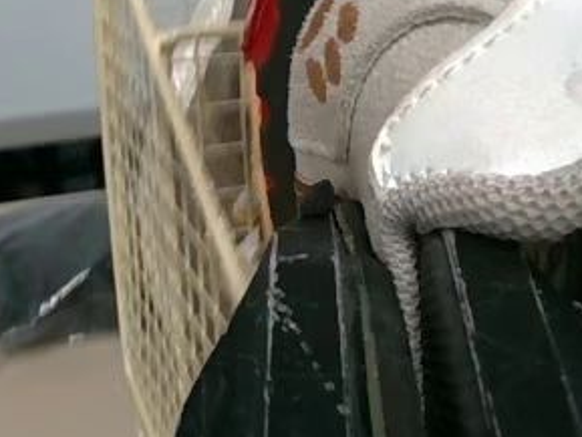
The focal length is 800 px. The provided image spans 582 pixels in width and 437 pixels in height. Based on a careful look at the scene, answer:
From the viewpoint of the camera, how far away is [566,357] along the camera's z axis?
62mm

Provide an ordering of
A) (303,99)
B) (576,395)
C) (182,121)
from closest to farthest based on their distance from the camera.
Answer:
(576,395)
(303,99)
(182,121)

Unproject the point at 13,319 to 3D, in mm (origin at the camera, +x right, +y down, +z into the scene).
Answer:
(-143, 51, 412)

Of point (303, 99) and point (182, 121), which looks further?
point (182, 121)

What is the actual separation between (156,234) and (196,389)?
0.526 ft

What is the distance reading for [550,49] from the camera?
7.5 centimetres

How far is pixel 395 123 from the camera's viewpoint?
0.078 m

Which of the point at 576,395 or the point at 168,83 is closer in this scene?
the point at 576,395

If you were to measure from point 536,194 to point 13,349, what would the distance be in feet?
1.249

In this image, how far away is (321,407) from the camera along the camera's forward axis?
0.194ft

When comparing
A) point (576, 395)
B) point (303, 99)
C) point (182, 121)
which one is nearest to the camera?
point (576, 395)

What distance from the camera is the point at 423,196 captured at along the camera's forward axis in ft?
0.234

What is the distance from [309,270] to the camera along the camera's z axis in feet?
0.230

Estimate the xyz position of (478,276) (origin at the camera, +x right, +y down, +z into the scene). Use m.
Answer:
(0.016, 0.005, 0.066)

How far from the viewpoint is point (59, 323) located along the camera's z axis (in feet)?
1.346

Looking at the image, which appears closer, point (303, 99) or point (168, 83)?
point (303, 99)

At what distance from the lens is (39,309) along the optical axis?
413mm

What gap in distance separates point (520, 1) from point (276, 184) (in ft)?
0.189

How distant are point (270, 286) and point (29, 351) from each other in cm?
36.5

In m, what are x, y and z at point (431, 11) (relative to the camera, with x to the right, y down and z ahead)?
(0.017, -0.025, 0.091)

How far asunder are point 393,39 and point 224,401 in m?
0.052

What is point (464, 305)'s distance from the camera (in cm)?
6.4
